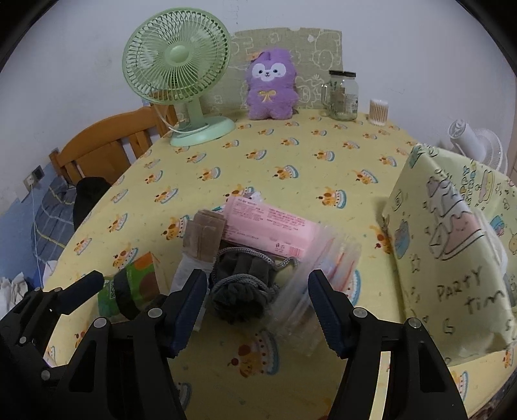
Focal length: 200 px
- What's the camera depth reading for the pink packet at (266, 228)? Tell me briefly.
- Roughly 156 mm.
